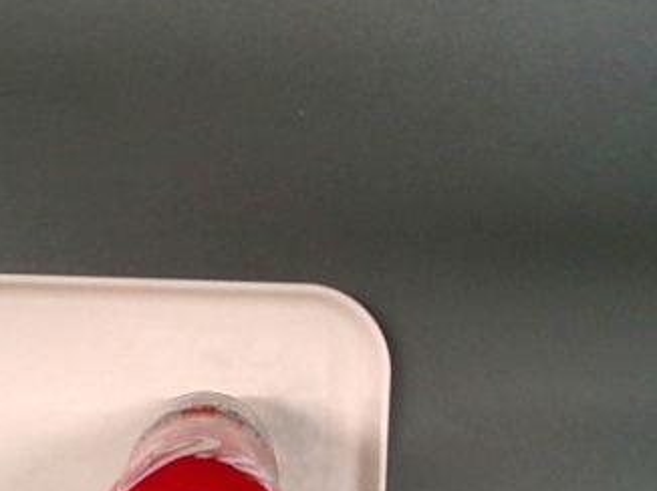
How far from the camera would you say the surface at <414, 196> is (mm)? 328 mm from the camera.
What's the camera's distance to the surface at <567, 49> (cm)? Maybe 34.2 cm.
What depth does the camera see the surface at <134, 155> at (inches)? Close to 12.4 in.
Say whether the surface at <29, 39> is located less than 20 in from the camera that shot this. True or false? true
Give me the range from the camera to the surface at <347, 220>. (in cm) I'd estimate 32.3 cm.
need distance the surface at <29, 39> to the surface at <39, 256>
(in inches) Best guess: 3.5 in.
